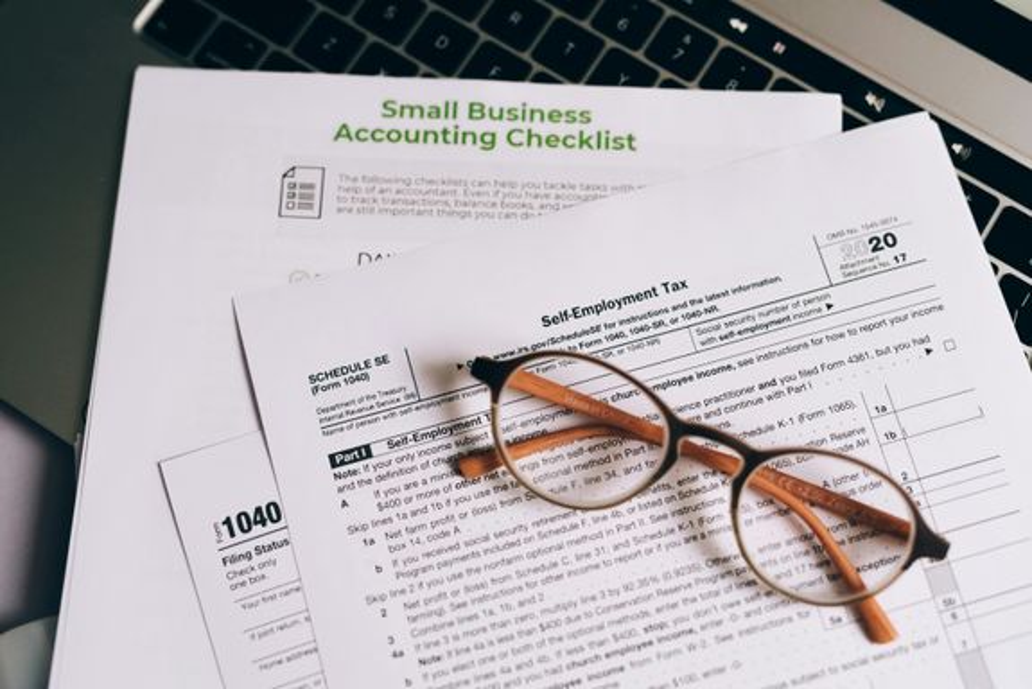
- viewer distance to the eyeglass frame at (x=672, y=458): 15.4 in
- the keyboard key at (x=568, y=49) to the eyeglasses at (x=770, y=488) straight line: 5.4 in
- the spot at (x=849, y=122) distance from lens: 16.2 in
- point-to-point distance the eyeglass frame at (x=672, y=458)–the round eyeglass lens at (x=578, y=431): 1.0 in
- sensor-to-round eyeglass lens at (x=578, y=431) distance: 15.7 in
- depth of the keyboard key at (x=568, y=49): 16.5 in
